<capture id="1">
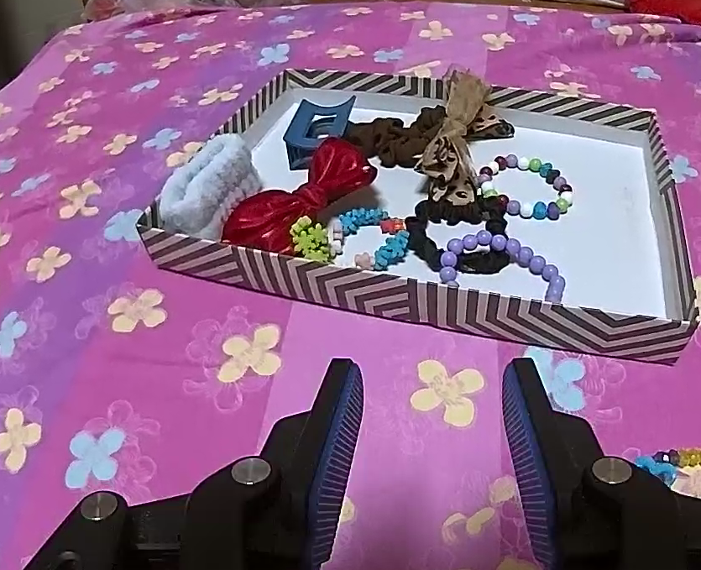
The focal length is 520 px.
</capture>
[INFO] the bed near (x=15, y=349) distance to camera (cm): 30.1
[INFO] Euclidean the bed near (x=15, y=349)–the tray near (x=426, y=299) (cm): 27.8
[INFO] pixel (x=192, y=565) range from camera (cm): 6.3
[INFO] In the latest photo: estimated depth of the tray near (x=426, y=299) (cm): 26.0
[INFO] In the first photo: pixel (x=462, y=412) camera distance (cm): 24.3
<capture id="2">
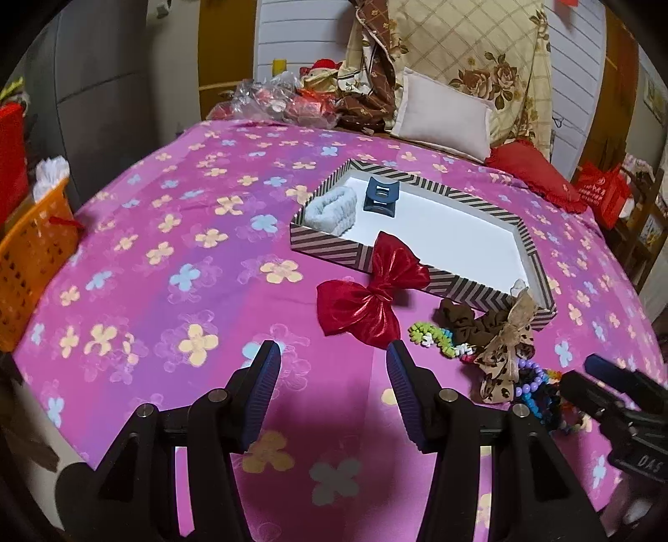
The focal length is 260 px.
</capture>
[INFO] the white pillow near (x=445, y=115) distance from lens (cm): 77.7
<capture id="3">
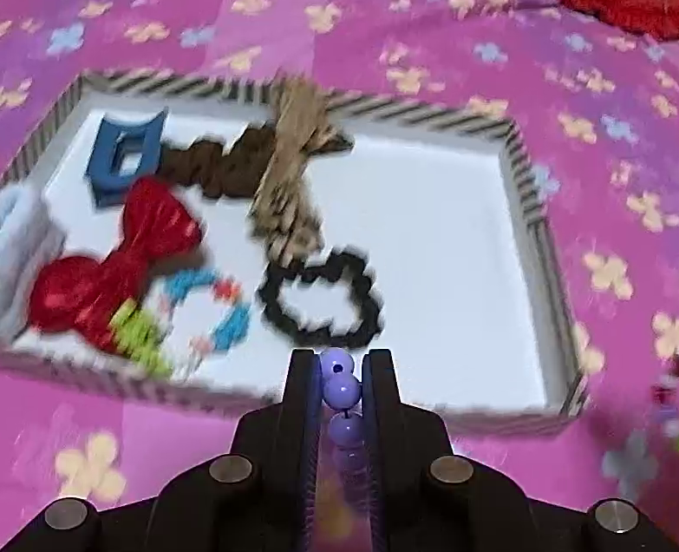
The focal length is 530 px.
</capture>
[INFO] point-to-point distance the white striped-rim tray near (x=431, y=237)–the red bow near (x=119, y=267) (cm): 18.8
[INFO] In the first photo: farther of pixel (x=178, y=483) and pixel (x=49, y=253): pixel (x=49, y=253)
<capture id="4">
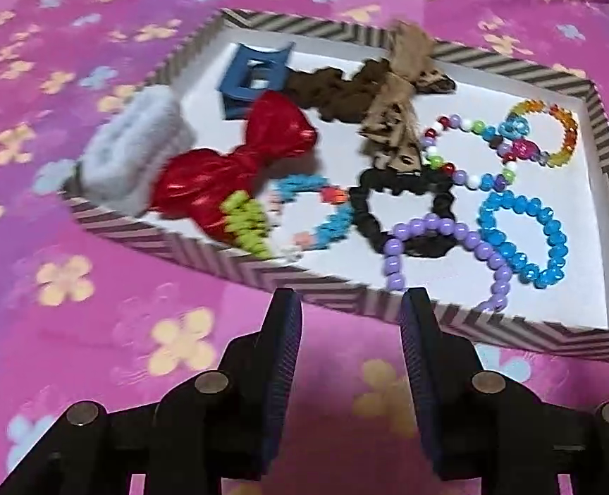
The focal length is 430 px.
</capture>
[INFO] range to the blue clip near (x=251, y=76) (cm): 30.8
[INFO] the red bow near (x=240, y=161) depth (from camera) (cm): 24.7
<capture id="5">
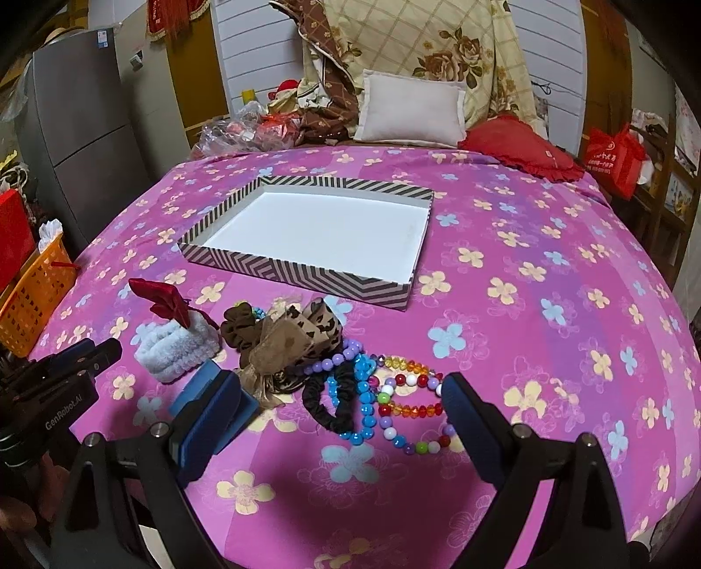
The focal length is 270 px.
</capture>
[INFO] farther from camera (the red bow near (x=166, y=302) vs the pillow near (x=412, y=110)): pillow
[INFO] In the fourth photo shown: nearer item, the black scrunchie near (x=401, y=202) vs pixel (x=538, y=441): pixel (x=538, y=441)
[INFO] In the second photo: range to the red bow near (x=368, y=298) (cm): 22.3
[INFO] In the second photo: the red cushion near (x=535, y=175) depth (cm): 61.7
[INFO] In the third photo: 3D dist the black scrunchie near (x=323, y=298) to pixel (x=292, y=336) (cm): 3.3
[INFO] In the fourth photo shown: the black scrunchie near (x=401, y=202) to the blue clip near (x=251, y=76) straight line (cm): 15.0
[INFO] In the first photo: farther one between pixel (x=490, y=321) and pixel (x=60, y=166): pixel (x=60, y=166)
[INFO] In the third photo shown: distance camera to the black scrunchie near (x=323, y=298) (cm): 29.7
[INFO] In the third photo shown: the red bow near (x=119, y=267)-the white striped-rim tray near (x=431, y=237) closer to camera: red bow
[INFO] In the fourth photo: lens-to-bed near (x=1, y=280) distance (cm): 23.8
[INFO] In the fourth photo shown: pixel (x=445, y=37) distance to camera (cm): 37.2
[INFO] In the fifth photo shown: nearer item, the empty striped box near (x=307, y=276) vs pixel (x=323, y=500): pixel (x=323, y=500)
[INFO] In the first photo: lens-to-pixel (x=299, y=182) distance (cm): 38.3
